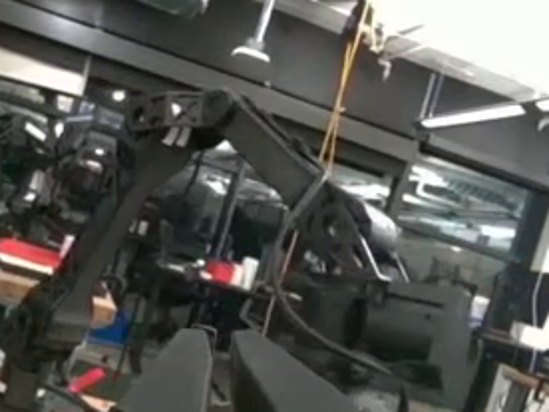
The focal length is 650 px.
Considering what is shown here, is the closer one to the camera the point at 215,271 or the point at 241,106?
the point at 241,106

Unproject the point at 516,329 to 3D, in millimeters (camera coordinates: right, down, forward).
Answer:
(1379, 723, 3948)

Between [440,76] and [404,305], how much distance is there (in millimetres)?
4639

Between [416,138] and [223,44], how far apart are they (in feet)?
5.031

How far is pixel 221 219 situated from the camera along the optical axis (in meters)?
4.367

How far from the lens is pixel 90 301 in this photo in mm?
723

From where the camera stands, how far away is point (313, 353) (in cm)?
52.4

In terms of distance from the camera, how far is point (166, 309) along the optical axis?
4.149 metres

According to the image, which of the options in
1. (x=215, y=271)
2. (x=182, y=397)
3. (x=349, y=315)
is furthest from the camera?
(x=215, y=271)

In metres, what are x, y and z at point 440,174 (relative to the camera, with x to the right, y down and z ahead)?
(1.174, -0.219, 4.944)

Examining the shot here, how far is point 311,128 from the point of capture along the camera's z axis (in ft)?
15.549

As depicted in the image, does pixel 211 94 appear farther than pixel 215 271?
No

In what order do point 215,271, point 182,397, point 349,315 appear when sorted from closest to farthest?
point 182,397, point 349,315, point 215,271

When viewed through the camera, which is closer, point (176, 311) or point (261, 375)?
point (261, 375)

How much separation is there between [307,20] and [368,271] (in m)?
4.405

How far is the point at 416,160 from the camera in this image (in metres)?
4.916

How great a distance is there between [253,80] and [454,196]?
1.685 meters

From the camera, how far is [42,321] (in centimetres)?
70.1

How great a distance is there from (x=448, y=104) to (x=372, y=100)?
55.7 cm

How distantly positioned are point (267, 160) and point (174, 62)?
406.8 cm

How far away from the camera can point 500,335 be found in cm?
392.4

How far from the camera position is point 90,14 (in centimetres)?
433.3

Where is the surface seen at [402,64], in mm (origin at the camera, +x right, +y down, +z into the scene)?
(883, -992, 4866)
